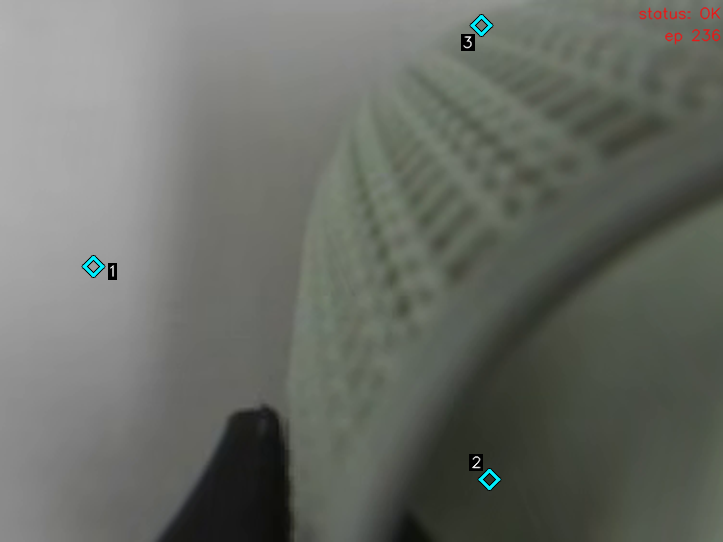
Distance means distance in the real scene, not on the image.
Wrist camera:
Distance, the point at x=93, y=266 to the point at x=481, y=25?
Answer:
0.074 meters.
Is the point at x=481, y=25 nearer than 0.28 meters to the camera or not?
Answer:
Yes.
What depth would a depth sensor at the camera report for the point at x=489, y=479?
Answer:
0.161 meters.
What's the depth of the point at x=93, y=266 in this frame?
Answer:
0.152 meters.
